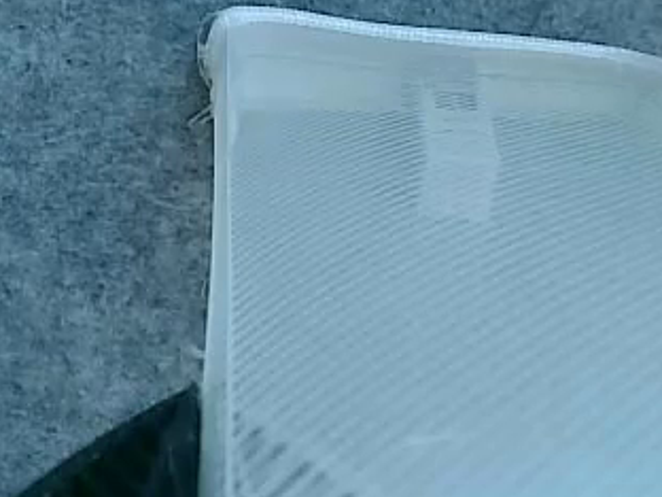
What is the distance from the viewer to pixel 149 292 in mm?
273

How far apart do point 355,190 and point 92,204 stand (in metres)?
0.078

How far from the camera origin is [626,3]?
0.297 m

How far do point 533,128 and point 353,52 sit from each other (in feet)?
0.174

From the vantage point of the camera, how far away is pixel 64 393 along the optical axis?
0.270 metres

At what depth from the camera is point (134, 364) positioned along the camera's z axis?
0.274 m

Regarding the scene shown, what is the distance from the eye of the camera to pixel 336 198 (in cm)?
23.7

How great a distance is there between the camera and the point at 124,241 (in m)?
0.271

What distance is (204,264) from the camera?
10.87 inches

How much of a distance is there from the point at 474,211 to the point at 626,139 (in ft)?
0.180

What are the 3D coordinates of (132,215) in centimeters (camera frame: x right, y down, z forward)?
(-5.6, -0.9, 27.1)

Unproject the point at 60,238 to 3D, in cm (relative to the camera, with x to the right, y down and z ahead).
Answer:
(-7.7, -0.3, 26.7)

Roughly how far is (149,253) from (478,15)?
119mm

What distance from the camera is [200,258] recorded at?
0.904 feet

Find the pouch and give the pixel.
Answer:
(529,323)
